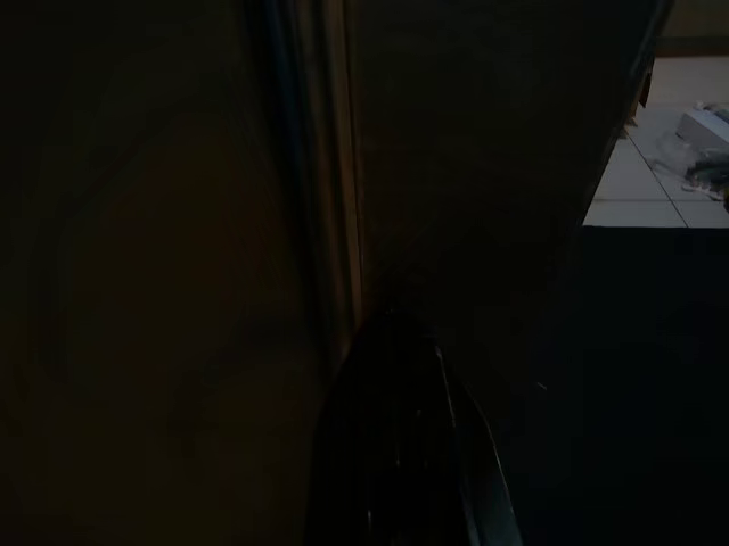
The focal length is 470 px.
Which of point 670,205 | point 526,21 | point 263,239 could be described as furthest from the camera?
point 670,205

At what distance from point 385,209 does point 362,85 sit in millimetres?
24

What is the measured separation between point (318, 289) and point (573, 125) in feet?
0.190

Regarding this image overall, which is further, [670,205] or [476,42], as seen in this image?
[670,205]

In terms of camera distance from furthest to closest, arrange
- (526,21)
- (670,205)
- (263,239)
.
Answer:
(670,205)
(263,239)
(526,21)

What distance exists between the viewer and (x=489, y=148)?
82 millimetres

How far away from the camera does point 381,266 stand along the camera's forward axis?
3.84 inches

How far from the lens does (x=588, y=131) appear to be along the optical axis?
8.3cm

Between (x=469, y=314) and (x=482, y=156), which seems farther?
(x=469, y=314)

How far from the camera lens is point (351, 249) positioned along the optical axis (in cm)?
9.4

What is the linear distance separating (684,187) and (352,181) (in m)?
1.387

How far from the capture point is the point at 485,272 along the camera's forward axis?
9.8 cm

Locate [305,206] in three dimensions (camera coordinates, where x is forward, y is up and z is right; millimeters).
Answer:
(87, 13, -11)

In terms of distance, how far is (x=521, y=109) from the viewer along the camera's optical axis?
7.7 centimetres

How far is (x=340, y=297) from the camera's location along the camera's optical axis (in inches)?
3.94

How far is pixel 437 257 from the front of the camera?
97mm

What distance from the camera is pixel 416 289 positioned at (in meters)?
0.101

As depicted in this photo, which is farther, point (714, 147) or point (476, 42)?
point (714, 147)

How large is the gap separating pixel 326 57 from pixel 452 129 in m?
0.025

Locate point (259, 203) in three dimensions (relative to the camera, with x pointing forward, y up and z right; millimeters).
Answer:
(86, 14, -20)

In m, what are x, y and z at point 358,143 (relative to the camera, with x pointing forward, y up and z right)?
(0.082, 0.023, -0.001)

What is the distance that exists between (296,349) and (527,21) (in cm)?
7.9
